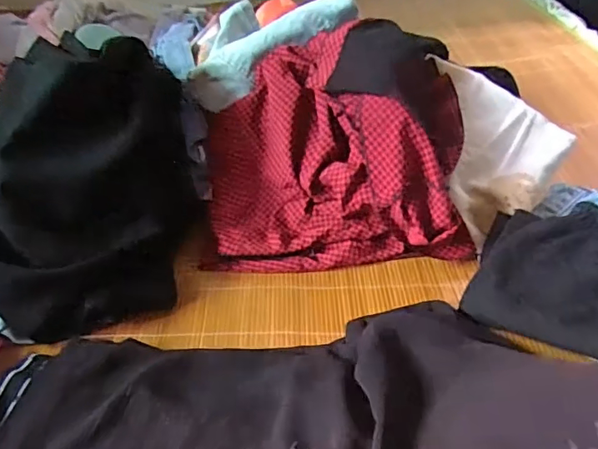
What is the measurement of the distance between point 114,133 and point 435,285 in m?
0.387

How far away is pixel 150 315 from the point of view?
21.43 inches

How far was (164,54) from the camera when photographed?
2.357 feet

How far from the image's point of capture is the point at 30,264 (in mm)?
512

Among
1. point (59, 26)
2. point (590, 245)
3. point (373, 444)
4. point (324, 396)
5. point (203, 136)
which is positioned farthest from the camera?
point (59, 26)

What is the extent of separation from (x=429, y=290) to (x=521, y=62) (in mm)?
614

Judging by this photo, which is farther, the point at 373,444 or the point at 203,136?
the point at 203,136

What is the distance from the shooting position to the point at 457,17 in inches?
42.71

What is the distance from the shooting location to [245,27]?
0.715 m

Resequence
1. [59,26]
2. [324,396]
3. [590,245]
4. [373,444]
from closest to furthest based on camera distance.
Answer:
1. [373,444]
2. [324,396]
3. [590,245]
4. [59,26]

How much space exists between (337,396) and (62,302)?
291 mm

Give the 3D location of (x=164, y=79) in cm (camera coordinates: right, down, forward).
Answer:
(-17.0, -18.3, 64.5)

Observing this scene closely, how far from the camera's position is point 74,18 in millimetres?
1049

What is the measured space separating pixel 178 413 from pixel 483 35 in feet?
3.026

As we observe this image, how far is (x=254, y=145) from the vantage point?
2.088ft

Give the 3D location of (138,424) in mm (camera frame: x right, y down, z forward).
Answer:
(-130, 162, 412)

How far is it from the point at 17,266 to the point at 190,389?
22.5 centimetres

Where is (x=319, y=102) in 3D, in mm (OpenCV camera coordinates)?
(25, -144, 601)

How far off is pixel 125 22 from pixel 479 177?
2.833 ft

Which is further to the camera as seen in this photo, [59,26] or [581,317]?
[59,26]

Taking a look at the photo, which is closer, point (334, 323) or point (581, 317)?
point (581, 317)

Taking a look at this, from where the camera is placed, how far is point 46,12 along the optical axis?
3.330ft

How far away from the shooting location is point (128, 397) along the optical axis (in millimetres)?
431
